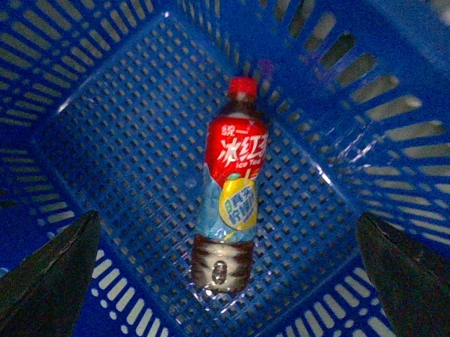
approach-axis distance from the jaw tips to the bottled drink seen at [232, 175]: 7.0 in
left/right shift for the bottled drink seen at [232, 175]: 0.9 in to the right
the blue plastic basket seen at [106, 141] left or right of hand: left
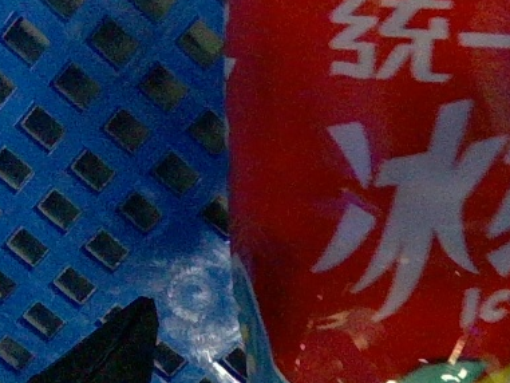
approach-axis distance from the jaw tips to the blue perforated crate seen at [35, 74]: 1.5 in
left/right shift for the blue perforated crate seen at [35, 74]: 2.9 in to the left
